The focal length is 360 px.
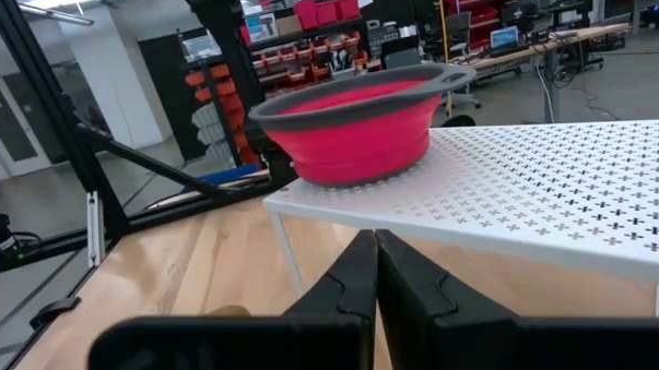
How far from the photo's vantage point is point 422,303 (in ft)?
0.201

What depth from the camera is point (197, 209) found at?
0.756 m

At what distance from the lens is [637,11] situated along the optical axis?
4.687 metres

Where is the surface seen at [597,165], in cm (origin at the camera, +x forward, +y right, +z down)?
(24.6, 19.1, -1.4)

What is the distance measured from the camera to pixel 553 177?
248 millimetres

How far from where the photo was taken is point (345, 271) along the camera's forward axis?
0.075m

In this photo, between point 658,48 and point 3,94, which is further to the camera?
point 3,94

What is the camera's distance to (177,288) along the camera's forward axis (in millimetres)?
504

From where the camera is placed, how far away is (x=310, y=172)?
318mm

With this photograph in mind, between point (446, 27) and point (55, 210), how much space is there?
14.707 ft

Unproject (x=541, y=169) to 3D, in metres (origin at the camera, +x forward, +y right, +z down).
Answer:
(0.263, 0.161, -0.012)

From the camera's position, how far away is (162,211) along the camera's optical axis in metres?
0.776

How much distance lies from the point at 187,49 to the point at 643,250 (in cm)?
302.0

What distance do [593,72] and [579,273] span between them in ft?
15.575

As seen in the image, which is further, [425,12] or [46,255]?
[425,12]

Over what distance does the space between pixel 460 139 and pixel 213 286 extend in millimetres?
369

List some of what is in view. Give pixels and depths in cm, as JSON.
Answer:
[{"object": "glossy red bowl", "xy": [353, 132], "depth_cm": 26.9}, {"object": "white perforated metal stand", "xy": [555, 198], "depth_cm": 22.2}]

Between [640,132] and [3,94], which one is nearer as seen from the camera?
[640,132]
